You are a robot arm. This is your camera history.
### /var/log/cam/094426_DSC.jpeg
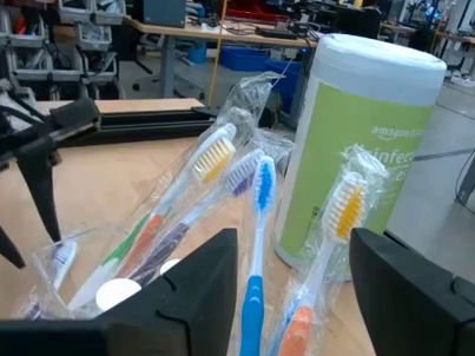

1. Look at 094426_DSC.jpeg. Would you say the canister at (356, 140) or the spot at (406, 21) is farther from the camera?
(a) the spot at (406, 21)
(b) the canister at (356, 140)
a
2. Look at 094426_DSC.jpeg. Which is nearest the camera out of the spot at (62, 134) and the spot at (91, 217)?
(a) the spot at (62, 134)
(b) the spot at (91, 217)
a
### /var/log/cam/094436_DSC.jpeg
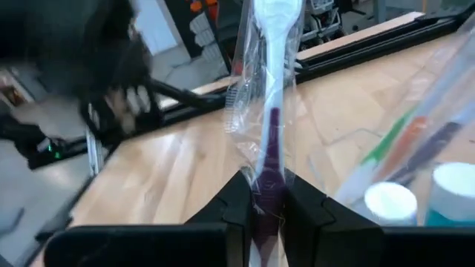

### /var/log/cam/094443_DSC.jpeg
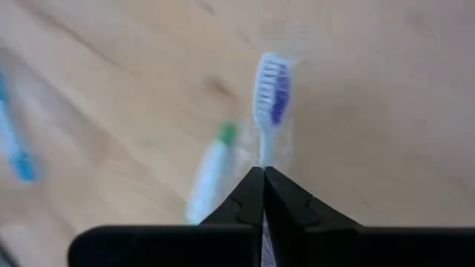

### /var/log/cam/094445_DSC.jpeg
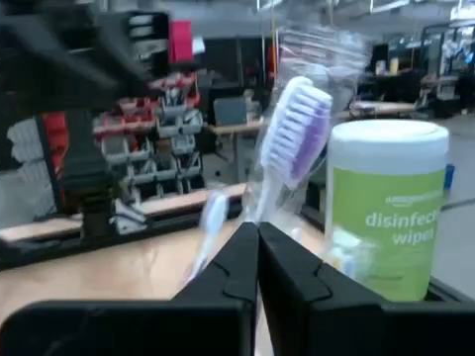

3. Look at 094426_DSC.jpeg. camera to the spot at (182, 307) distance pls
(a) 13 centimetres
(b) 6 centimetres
b
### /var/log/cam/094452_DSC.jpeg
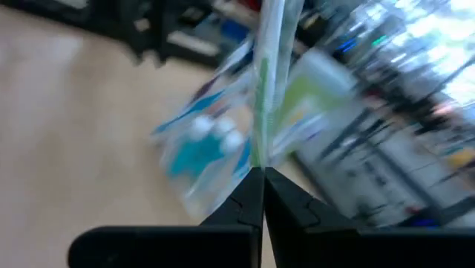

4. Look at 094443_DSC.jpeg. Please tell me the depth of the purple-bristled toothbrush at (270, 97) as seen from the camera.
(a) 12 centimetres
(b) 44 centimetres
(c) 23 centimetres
a
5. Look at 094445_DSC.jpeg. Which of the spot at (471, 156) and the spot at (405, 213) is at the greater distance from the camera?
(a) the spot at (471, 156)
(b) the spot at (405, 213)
a
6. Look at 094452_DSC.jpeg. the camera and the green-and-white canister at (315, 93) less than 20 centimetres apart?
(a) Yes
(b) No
b
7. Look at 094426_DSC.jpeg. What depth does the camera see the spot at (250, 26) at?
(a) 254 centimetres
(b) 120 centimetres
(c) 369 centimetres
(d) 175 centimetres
a
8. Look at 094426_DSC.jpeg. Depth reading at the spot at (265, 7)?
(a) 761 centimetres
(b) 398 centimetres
b
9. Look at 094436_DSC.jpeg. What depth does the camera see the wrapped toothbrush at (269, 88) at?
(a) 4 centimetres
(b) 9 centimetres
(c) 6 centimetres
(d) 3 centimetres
b
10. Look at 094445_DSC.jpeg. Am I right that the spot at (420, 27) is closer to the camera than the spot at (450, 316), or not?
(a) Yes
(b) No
b
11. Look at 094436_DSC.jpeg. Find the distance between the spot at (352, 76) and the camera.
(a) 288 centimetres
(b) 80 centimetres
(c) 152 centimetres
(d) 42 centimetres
d
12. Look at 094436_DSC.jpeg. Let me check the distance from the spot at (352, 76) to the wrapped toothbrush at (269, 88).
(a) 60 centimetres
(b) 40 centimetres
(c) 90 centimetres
b
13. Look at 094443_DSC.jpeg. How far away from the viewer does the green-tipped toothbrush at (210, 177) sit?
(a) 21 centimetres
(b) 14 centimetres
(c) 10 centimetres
b
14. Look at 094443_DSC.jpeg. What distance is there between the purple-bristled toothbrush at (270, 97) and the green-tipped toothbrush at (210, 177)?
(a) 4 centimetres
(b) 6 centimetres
b
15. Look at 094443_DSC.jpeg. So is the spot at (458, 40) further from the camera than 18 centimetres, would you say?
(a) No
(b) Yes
a
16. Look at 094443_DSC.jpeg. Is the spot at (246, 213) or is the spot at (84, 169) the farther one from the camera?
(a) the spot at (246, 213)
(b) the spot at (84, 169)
b
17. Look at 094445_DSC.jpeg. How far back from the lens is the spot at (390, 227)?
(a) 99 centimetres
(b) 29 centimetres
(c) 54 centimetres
b
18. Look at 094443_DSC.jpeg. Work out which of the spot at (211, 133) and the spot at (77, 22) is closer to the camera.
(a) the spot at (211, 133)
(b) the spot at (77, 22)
a
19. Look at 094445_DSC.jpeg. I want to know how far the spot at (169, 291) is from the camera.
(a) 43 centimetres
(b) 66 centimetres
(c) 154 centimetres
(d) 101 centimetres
a
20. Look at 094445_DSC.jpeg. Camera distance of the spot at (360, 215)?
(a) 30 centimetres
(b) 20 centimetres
a
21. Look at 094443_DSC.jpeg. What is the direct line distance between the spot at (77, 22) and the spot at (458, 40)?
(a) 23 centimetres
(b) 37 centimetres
a
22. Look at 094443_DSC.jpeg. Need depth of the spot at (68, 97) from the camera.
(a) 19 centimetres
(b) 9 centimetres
a
